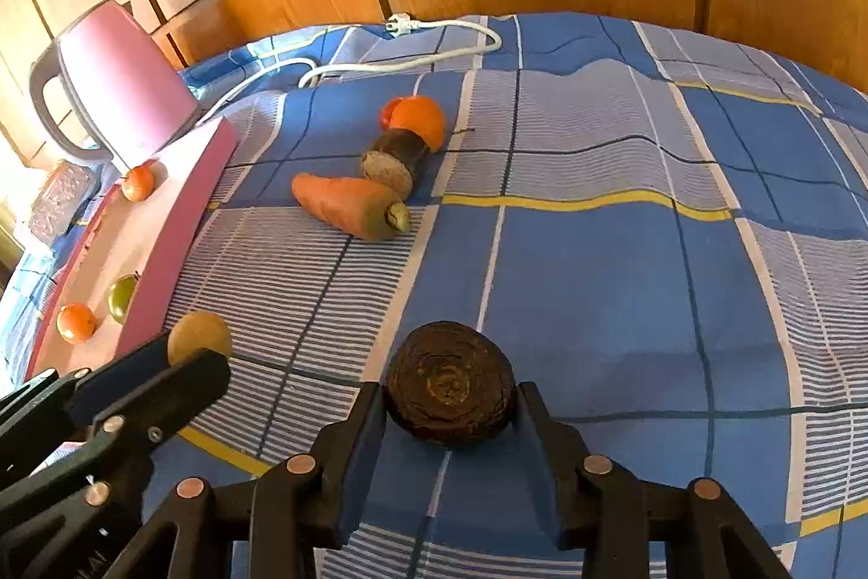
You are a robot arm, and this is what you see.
From this photo, how wide is the dark brown round root at (450, 383)?
roughly 3.9cm

I'm wondering how far the green round fruit at (120, 294) is from the long orange carrot at (361, 207).
16.6cm

What's the camera's distance to the green round fruit at (120, 294)?
Close to 17.0cm.

